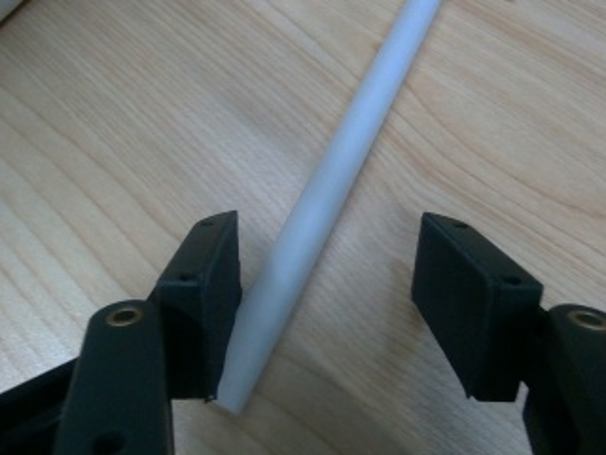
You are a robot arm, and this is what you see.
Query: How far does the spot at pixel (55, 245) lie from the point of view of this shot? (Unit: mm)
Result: Approximately 111 mm.
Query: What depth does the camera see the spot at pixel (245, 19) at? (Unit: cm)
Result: Close to 15.1 cm.
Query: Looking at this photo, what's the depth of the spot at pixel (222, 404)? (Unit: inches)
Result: 3.8 in.
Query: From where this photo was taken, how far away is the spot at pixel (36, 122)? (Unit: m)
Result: Maybe 0.127 m.
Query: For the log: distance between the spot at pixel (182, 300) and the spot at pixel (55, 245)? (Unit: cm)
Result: They're about 6.8 cm apart.
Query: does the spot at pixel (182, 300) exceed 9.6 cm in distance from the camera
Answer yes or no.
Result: No
